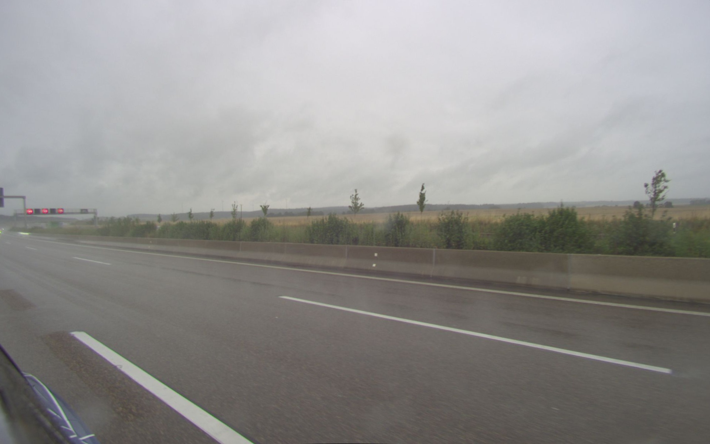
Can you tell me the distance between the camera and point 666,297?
24.1 feet

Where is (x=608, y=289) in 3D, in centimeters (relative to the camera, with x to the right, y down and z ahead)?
(557, 145, 794)

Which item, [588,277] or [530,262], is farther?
[530,262]

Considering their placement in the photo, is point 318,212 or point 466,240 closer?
point 466,240

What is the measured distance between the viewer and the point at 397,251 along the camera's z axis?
38.5 ft

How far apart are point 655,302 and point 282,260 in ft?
39.6

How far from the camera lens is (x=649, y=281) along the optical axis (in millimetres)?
7573

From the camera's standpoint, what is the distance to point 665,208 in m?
7.89

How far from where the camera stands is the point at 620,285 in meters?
7.84

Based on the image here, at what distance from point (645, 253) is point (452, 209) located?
4.87m

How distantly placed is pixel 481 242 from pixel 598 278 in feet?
10.5

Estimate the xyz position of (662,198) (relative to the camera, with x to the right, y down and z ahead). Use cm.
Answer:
(2263, -159, 2671)

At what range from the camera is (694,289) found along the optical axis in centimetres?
709

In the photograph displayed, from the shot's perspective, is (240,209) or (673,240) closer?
(673,240)

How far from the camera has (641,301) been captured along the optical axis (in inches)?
302

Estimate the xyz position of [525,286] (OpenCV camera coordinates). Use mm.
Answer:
(4316, 1569, 9053)

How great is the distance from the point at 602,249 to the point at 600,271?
756 millimetres

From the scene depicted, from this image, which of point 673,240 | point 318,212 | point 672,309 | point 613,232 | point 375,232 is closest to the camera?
point 672,309

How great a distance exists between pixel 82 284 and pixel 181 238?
13.6 m

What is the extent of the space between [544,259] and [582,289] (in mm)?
1029

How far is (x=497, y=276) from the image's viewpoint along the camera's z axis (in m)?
9.53

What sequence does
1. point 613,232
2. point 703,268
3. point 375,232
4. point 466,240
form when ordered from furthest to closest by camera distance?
1. point 375,232
2. point 466,240
3. point 613,232
4. point 703,268

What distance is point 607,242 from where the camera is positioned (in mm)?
8481
